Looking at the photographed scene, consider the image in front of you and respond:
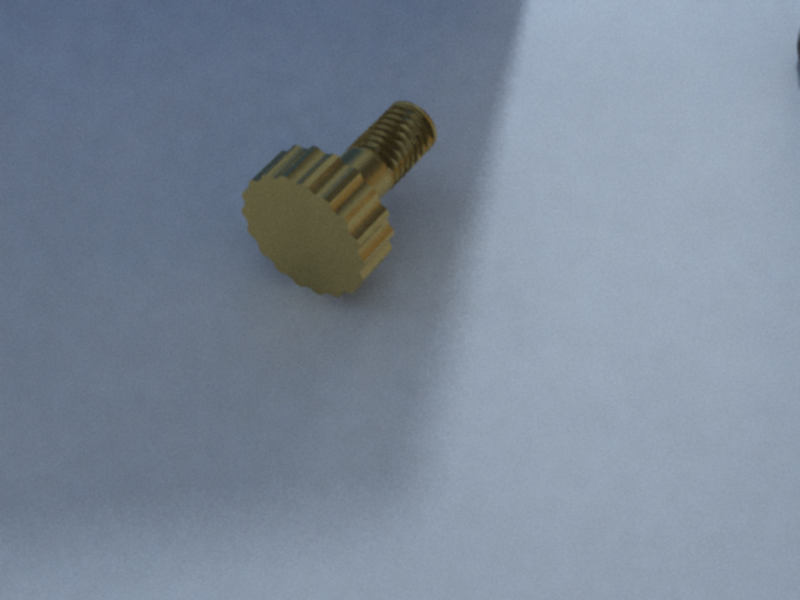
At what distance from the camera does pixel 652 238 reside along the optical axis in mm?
490

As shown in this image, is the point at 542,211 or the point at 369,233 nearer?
the point at 369,233

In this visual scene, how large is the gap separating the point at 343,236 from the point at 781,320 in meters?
0.11

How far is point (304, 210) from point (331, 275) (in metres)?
0.02

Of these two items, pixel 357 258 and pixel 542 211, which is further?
pixel 542 211

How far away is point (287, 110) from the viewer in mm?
529

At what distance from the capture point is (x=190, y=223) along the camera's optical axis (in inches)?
19.60

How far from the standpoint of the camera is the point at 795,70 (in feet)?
1.76

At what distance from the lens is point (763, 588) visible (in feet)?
1.35

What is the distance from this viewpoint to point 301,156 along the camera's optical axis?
459 mm

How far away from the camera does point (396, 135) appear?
483mm

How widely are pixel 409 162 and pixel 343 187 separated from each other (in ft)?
0.12

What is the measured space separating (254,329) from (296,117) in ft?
0.27

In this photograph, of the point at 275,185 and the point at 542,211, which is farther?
the point at 542,211

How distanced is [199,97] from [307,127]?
35 mm

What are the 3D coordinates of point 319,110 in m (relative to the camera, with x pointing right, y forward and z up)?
(-0.023, 0.529, 0.054)

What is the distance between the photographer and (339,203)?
1.485 feet

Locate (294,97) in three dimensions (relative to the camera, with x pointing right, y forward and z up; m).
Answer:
(-0.031, 0.533, 0.059)

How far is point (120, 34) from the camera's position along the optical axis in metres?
0.56

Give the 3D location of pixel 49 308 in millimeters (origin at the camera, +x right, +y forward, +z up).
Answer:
(-91, 477, -2)

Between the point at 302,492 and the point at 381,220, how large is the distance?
72 millimetres
